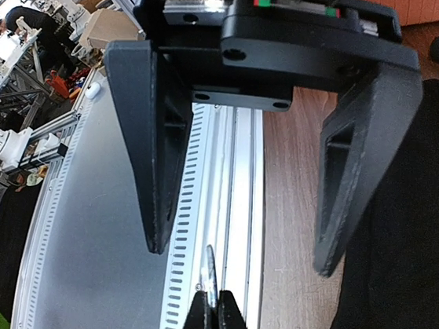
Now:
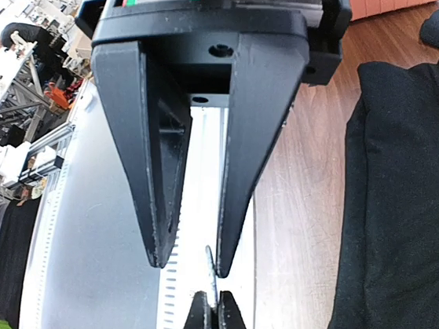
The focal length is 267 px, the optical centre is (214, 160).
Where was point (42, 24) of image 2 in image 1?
[48, 11]
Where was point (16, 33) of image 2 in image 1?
[21, 18]
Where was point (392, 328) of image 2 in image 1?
[393, 325]
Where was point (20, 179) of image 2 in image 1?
[20, 165]
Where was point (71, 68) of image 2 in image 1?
[80, 57]
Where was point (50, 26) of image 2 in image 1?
[55, 14]
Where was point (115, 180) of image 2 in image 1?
[122, 172]
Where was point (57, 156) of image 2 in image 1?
[61, 144]
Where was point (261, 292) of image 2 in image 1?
[269, 287]
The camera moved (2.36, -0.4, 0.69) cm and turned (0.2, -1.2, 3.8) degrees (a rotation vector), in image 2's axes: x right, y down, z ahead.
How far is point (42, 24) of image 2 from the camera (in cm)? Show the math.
In image 1: (48, 11)
Lens distortion: too large to triangulate
Estimated depth: about 291.0 cm
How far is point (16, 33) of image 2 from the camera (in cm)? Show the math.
In image 1: (21, 18)
Lens distortion: too large to triangulate
Estimated depth: about 251.0 cm
